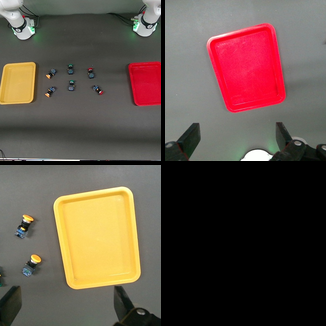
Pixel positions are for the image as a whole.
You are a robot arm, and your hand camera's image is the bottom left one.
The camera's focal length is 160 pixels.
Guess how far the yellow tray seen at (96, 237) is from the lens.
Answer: around 0.567 metres
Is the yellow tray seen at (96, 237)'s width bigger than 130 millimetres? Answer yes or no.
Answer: yes
